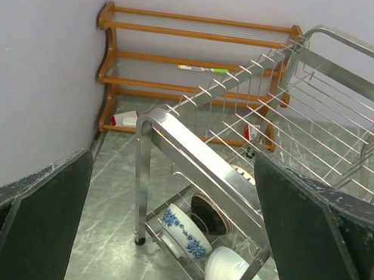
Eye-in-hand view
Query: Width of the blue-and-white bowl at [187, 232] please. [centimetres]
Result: Approx. 9.8cm
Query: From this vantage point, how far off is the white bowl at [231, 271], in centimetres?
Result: Approx. 47.8cm
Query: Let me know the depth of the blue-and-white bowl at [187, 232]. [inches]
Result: Approx. 20.3in
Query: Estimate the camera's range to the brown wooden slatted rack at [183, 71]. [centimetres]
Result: Approx. 87.3cm
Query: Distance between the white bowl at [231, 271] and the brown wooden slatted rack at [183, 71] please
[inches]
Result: Approx. 21.9in
